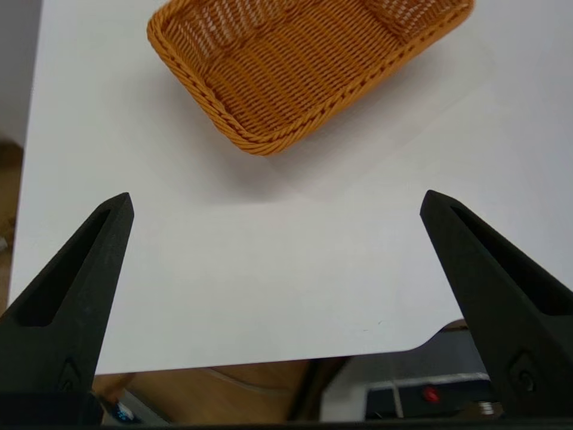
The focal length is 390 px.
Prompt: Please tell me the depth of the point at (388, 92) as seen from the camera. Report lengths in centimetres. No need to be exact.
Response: 46 cm.

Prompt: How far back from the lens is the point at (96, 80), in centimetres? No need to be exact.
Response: 43 cm.

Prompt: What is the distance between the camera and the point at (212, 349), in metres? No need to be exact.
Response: 0.36 m.

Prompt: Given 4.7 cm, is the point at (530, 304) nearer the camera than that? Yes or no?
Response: No.

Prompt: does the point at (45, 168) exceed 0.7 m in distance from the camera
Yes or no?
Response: No.

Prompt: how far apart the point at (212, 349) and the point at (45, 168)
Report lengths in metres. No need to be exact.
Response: 0.26 m.

